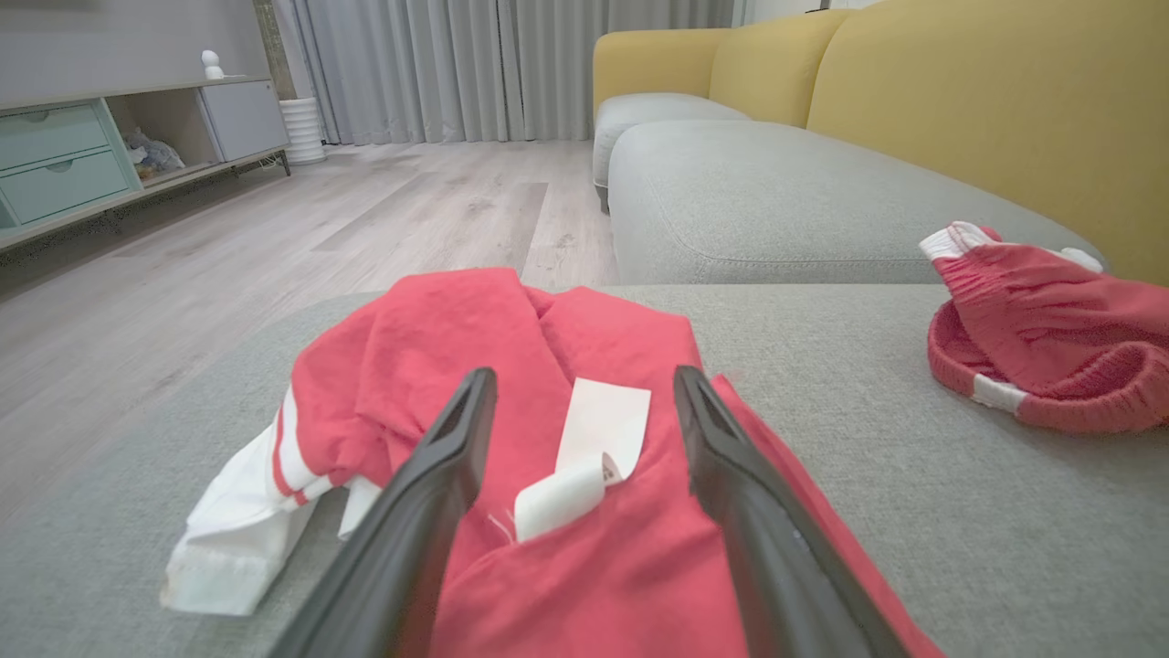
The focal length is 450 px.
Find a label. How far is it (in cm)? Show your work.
Pixel: (598, 430)
Endpoints: (552, 530), (623, 386)
Size in the image = √((623 - 552)² + (530 - 386)²) = 161 px
Physical size ≈ 4.8 cm
Depth = focal length · physical size / size in the image = 450 · 4.8 / 161 = 13.4 cm
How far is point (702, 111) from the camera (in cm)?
164.1
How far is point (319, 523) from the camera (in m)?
0.17
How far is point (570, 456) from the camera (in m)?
0.13
